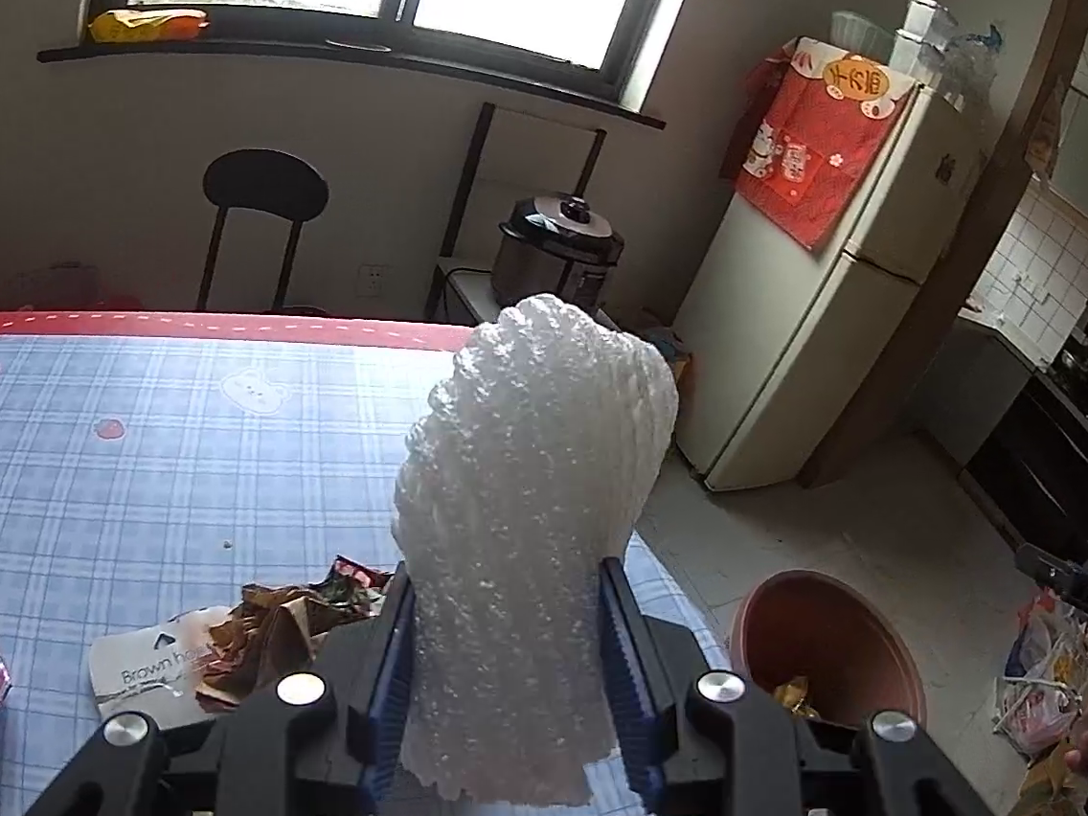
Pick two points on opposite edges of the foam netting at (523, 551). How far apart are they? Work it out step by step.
Physical size: about 3.9 cm
Edge pixels: (392, 527), (599, 566)
Apparent size = sqrt((599 - 392)^2 + (566 - 527)^2) = 211 px
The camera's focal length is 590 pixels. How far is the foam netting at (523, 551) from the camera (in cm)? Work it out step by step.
Depth = focal length * physical size / apparent size = 590 * 3.9 / 211 = 10.9 cm
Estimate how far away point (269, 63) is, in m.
0.990
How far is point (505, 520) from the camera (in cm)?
10.2
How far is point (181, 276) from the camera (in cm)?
123.7
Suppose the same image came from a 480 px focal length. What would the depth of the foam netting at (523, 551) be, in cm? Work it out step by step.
Depth = focal length * physical size / apparent size = 480 * 3.9 / 211 = 8.9 cm
